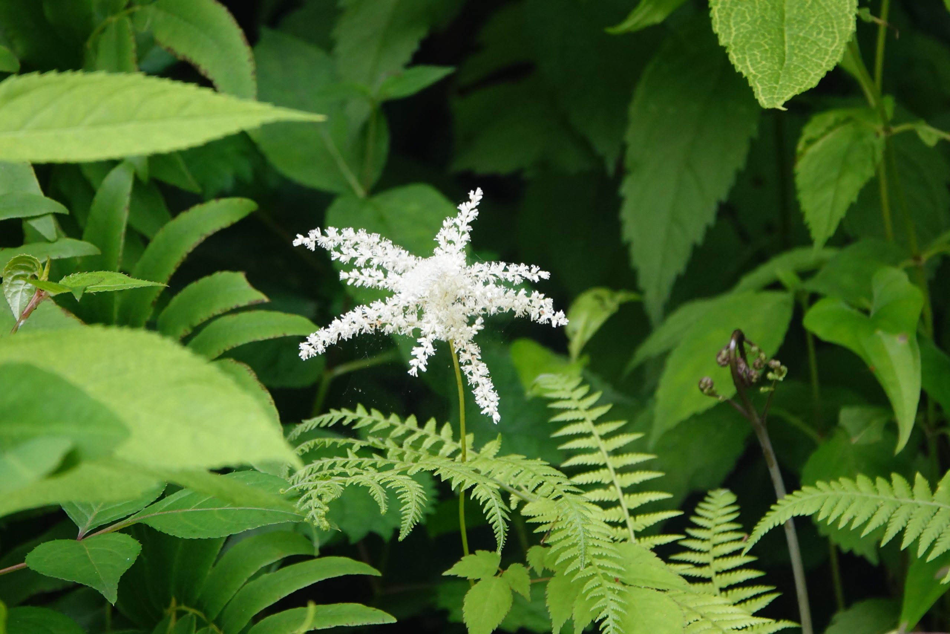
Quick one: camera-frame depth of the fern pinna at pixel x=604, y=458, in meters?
About 0.43 meters.

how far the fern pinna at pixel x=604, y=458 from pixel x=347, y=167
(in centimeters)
About 27 centimeters.

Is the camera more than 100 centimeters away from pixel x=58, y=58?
No.

